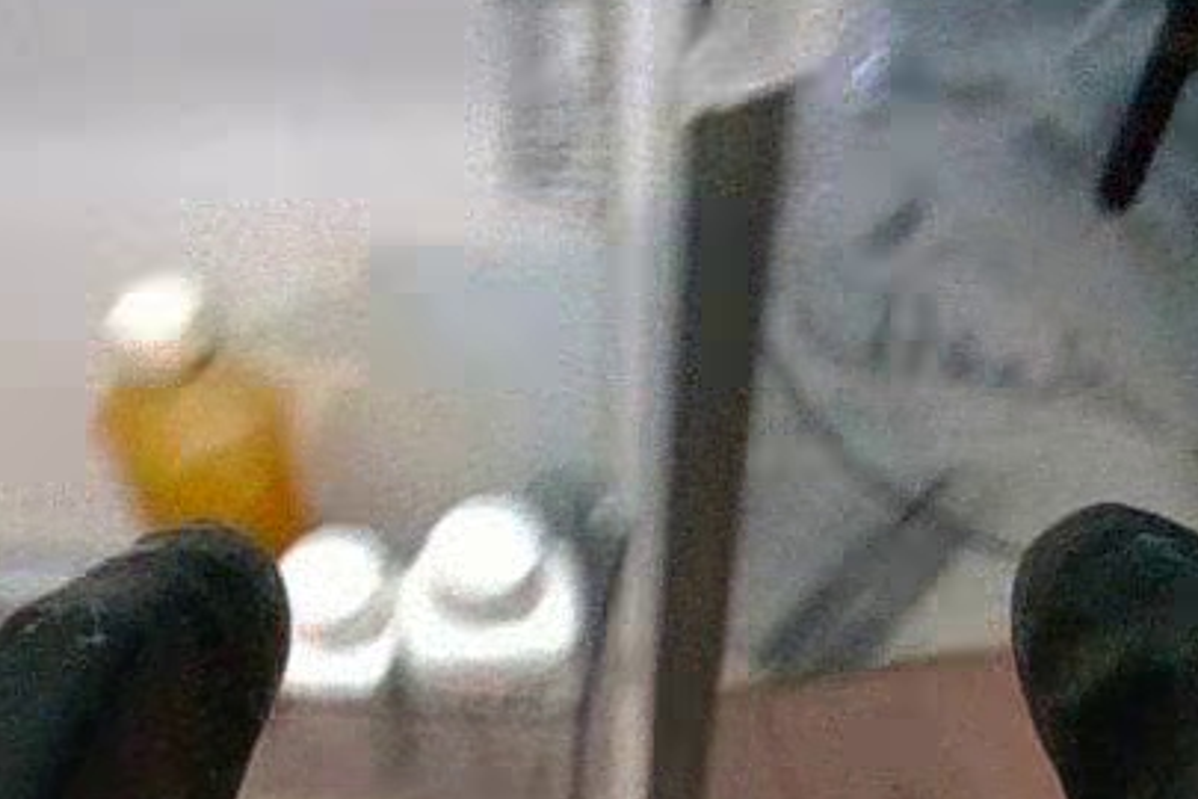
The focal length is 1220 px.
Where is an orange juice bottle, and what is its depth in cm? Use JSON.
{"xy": [193, 427], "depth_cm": 40.6}
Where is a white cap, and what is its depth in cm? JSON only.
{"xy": [161, 329], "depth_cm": 39.5}
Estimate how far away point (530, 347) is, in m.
0.449
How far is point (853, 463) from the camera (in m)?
1.168
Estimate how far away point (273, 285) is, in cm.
44.0
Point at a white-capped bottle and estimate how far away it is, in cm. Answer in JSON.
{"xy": [489, 611], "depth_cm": 41.1}
